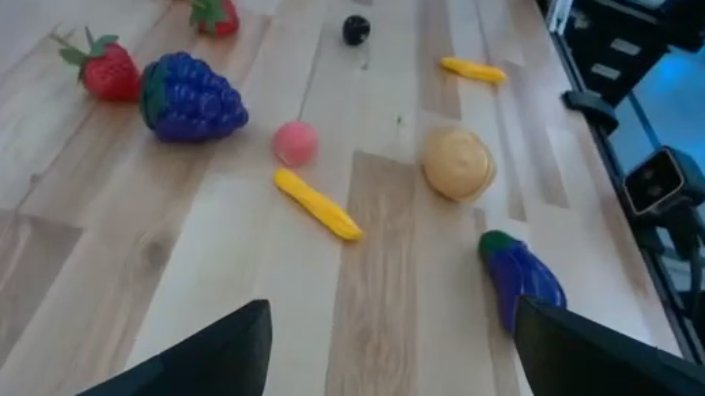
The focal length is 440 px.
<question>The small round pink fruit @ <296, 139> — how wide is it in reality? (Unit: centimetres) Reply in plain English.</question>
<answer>Edge to edge, the small round pink fruit @ <296, 139> spans 2.8 cm.</answer>
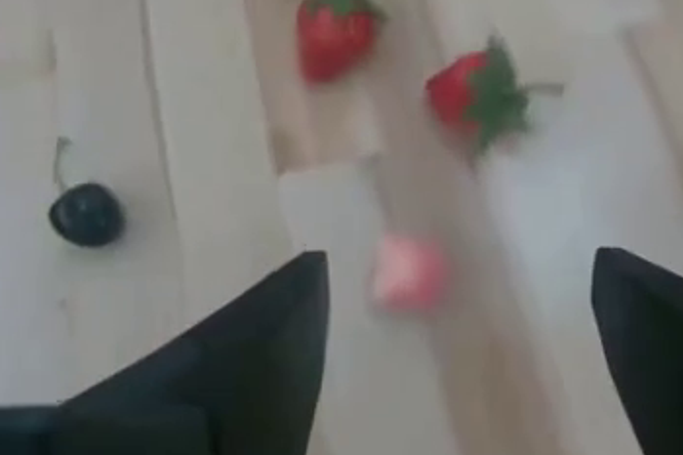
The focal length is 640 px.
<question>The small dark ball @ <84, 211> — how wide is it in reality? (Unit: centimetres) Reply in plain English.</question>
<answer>Edge to edge, the small dark ball @ <84, 211> spans 2.6 cm.</answer>
